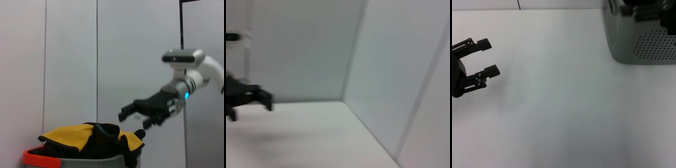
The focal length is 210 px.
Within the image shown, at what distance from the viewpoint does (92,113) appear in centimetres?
95.4

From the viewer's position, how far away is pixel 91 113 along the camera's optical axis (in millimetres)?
940

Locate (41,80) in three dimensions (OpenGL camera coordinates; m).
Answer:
(-0.206, 0.013, -0.647)

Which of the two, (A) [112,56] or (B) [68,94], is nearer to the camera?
(B) [68,94]

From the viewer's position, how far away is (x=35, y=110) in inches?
24.32

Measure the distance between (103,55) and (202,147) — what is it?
597 millimetres

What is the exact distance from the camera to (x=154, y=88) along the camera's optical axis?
3.053 feet

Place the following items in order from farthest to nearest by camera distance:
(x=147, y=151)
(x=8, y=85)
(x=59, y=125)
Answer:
(x=147, y=151) → (x=59, y=125) → (x=8, y=85)

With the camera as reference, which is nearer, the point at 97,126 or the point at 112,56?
the point at 97,126

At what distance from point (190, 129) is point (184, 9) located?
1.974 feet

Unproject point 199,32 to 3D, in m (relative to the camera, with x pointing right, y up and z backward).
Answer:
(0.440, 0.257, -1.049)

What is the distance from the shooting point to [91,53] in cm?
98.5

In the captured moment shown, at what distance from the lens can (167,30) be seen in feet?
3.14

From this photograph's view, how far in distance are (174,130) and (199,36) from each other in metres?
0.48

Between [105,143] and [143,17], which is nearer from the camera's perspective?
[105,143]

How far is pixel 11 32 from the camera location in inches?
21.48

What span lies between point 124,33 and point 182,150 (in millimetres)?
577

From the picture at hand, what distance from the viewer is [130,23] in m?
1.01

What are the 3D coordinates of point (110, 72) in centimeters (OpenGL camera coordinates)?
(0.4, 6.0, -99.3)

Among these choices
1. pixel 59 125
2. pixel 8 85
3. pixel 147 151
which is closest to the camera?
pixel 8 85

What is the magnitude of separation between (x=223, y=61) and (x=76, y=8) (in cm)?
70.6

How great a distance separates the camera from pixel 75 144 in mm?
530

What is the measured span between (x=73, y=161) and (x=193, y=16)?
0.93 metres
